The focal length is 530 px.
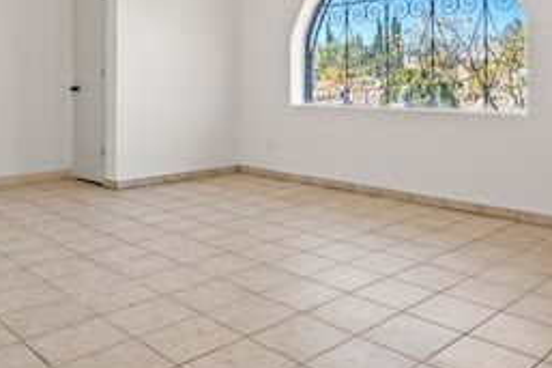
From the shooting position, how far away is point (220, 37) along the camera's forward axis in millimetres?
6259

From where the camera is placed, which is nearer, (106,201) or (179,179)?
(106,201)

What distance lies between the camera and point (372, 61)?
17.7 ft

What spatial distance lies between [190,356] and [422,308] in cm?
110

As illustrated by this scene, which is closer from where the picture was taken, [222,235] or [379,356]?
[379,356]

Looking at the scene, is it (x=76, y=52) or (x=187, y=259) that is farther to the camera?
(x=76, y=52)

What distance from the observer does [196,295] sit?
2883mm

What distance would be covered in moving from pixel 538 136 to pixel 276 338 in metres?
2.73

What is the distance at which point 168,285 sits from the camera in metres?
3.05

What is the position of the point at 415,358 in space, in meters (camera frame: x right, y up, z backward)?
(0.57, -0.67, -2.21)

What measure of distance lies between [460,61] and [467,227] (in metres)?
1.56

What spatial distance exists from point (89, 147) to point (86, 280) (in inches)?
124

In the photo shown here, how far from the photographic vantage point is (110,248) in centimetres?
371

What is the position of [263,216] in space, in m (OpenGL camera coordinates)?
(-0.07, -0.22, -4.49)

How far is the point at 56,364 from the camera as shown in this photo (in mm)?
2264

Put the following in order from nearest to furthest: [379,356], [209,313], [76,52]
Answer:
[379,356]
[209,313]
[76,52]

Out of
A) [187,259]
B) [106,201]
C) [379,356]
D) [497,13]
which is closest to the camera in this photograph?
[379,356]

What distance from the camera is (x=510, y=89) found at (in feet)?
13.9

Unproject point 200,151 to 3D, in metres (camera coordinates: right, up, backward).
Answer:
(-0.82, 0.43, -6.27)

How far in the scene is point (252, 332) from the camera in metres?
2.47

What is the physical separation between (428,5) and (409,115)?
1.10 meters

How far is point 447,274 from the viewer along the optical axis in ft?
10.1

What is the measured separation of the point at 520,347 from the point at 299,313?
0.98 meters
